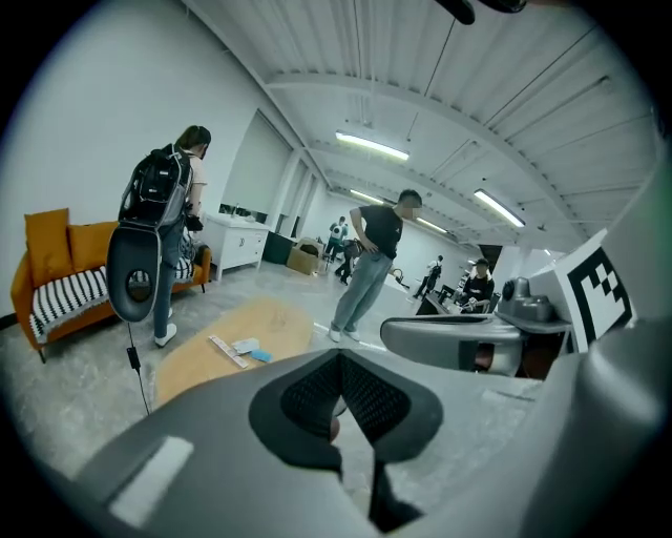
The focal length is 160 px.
From the lens, the wrappers located at column 239, row 348 are about 0.61m away.
The camera depth at point column 362, row 280 is 1.50m.
Point column 348, row 310 lies at roughly 1.63m from the camera.
Point column 419, row 339 has a depth from the camera of 0.10m.
Relative to the camera, point column 290, row 158 sits at a depth of 3.07m.
In terms of distance to the camera, between point column 354, row 154 and point column 474, row 256 the larger belongs to point column 474, row 256.
Looking through the camera, point column 292, row 273 is about 3.11m away.
